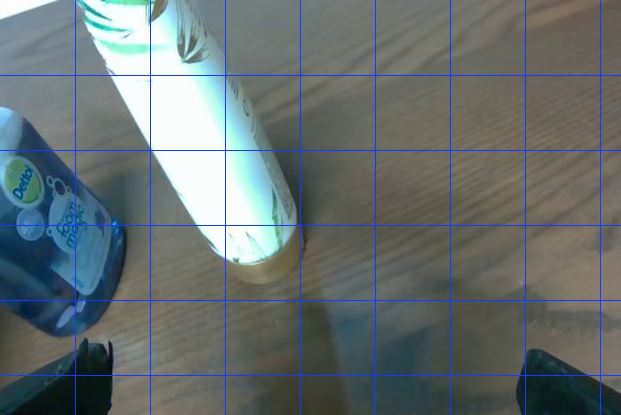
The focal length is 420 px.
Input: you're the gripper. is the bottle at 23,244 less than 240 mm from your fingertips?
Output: Yes.
